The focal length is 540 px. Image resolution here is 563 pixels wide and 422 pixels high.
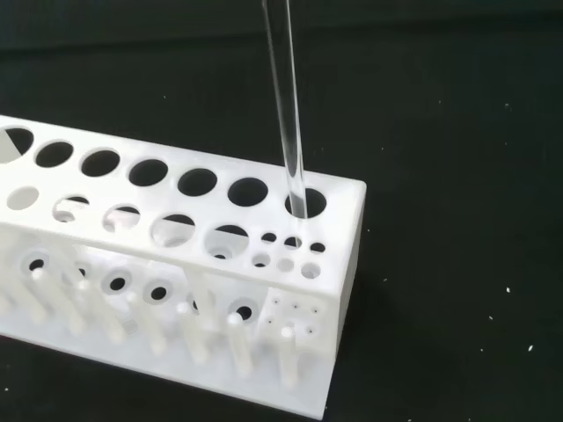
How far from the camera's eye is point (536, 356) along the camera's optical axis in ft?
1.032

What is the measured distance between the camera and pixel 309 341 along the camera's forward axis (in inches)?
12.16

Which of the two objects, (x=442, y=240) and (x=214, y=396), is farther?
(x=442, y=240)

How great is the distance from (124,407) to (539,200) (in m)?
0.303

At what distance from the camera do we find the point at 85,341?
1.062ft

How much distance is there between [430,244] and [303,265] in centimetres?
14.0

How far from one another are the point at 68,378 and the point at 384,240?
0.215 metres

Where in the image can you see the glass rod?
[286, 113]

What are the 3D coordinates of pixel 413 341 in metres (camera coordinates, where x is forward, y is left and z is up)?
(0.322, -0.077, -0.078)

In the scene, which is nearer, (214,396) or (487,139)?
(214,396)

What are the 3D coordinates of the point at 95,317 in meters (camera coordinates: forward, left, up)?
(0.326, 0.114, -0.064)

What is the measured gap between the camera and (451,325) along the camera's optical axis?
327 millimetres

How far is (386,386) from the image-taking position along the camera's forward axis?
307 millimetres

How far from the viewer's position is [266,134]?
1.404ft

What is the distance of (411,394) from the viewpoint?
0.304 metres

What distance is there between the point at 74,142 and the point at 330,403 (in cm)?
20.6

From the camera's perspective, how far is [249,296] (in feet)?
1.103

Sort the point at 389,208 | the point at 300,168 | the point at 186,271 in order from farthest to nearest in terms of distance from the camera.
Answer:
the point at 389,208
the point at 186,271
the point at 300,168
